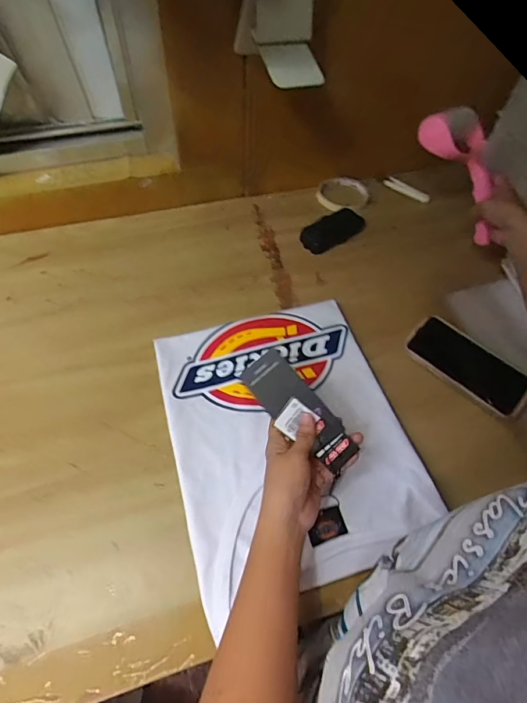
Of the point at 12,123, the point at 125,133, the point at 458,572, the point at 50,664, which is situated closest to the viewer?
the point at 458,572

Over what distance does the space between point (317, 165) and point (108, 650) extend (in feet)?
2.388

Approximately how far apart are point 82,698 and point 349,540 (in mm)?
271

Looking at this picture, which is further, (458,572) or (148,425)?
(148,425)

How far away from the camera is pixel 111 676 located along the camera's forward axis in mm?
363

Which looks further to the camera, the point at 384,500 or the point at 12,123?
the point at 12,123

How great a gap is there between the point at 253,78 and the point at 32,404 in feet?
1.595

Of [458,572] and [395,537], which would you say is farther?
[395,537]

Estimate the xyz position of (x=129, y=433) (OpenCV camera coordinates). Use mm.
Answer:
(-157, 97, 485)

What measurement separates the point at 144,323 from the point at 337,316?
268 mm

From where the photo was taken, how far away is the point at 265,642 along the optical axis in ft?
0.990

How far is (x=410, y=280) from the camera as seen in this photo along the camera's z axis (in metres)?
0.633

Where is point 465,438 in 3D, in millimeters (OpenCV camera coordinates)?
(244, 105, 499)

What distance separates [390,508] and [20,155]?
0.682m

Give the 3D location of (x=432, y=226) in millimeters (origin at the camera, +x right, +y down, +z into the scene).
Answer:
(280, -208, 685)

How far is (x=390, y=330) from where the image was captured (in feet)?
1.907

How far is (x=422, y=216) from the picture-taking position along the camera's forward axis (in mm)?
706

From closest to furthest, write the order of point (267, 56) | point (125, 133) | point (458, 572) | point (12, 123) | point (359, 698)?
point (359, 698)
point (458, 572)
point (267, 56)
point (12, 123)
point (125, 133)

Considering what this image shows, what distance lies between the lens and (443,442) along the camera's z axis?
0.499 metres

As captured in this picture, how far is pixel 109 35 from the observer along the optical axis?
0.521m

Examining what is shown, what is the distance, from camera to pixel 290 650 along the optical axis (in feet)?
0.998

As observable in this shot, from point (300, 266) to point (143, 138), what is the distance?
308 millimetres

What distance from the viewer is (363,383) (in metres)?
0.520
